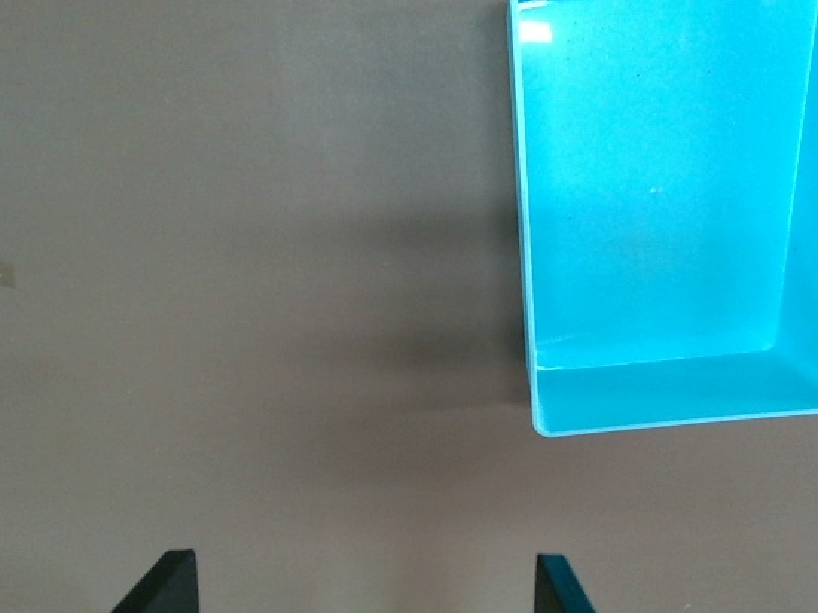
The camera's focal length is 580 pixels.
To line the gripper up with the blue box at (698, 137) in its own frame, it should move 24.2 centimetres to the right and 20.1 centimetres up.
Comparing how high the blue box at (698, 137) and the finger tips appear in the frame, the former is higher.
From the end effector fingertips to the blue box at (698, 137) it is 44.3 centimetres.
